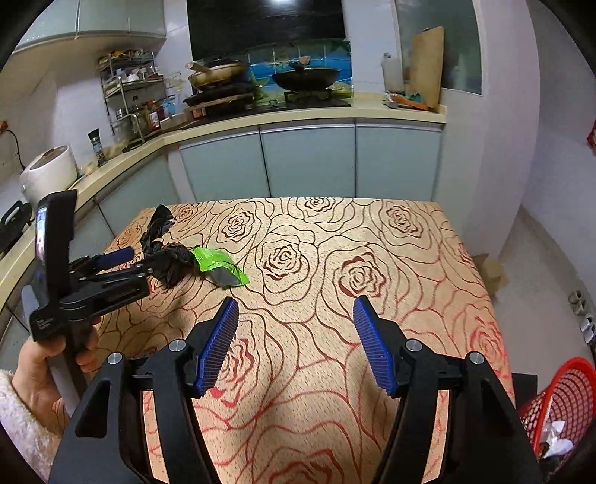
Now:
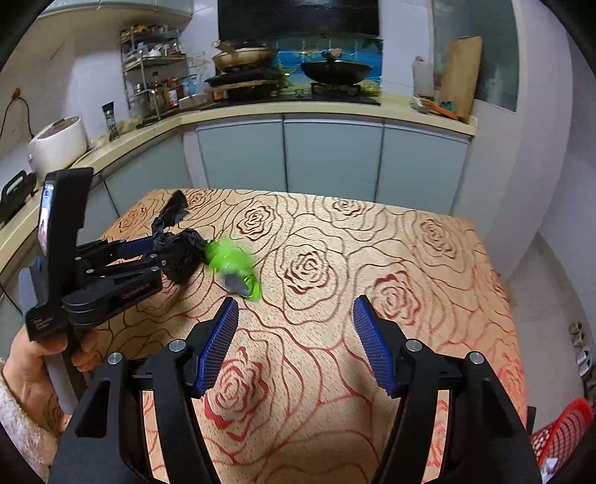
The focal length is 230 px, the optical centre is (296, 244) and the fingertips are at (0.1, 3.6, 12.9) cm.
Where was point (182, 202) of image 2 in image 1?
[167, 215]
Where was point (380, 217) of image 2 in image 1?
[348, 210]
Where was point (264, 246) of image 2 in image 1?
[246, 245]
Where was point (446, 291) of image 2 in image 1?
[412, 266]
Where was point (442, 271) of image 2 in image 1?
[408, 249]
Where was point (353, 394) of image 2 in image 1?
[327, 358]
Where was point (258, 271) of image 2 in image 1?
[242, 266]
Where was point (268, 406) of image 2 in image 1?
[254, 374]
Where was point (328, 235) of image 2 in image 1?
[301, 230]
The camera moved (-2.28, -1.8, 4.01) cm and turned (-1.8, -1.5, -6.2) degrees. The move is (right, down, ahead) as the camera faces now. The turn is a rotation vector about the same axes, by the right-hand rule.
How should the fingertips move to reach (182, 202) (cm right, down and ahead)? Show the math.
Same point in image 1: (167, 215)
Lens distortion: too large to triangulate
Depth by eye ~ 23.4 cm
Right of the camera ~ -12.9 cm
Down from the camera ~ -4.8 cm
From the fingertips = (right, down, depth) - fingertips = (-12.9, -4.8, 23.4) - (0.1, 3.6, 12.9) = (-13.0, -8.4, 10.5) cm
If I closed now, would that point be between the fingertips? no
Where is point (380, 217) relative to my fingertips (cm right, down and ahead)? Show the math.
Same point in image 1: (348, 210)
Lens distortion: too large to triangulate
Depth by eye ~ 31.5 cm
Right of the camera ~ 12.1 cm
Down from the camera ~ -3.8 cm
From the fingertips = (right, down, depth) - fingertips = (12.1, -3.8, 31.5) - (0.1, 3.6, 12.9) = (12.0, -7.4, 18.6) cm
If I closed now, would that point be between the fingertips? no
